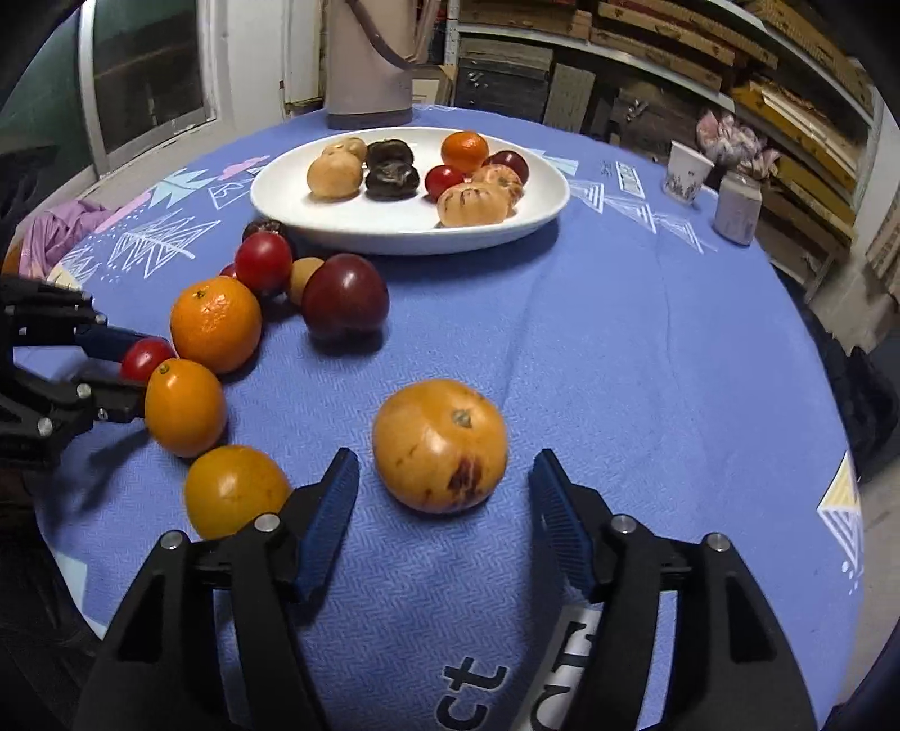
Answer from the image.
Query: Relative to the camera, where is the paper cup? Axes are x right, y down, z forward; units are m.
Result: (0.345, -0.284, 0.333)
